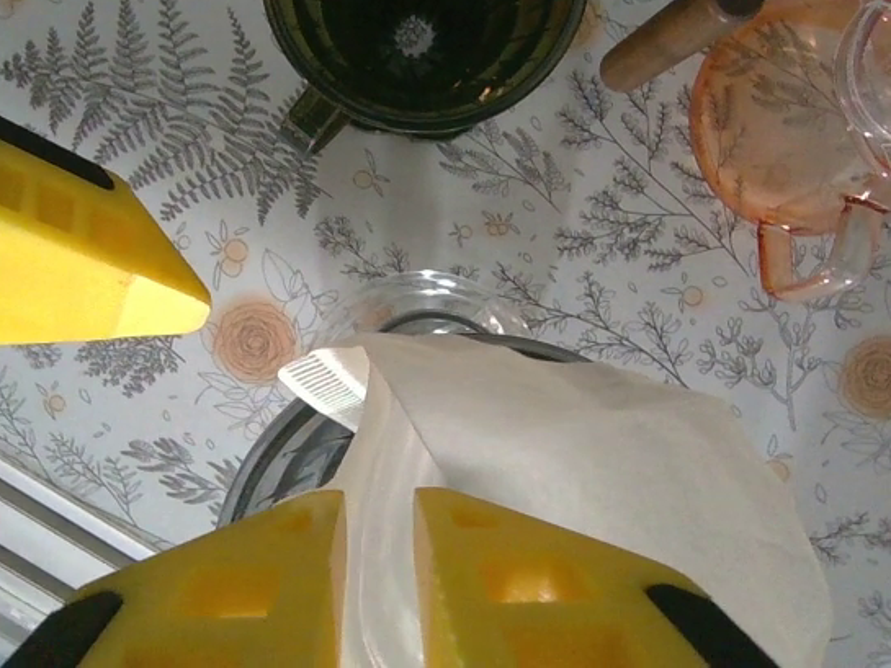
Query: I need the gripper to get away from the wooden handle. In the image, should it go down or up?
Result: Down
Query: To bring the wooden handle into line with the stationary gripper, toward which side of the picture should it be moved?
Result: Left
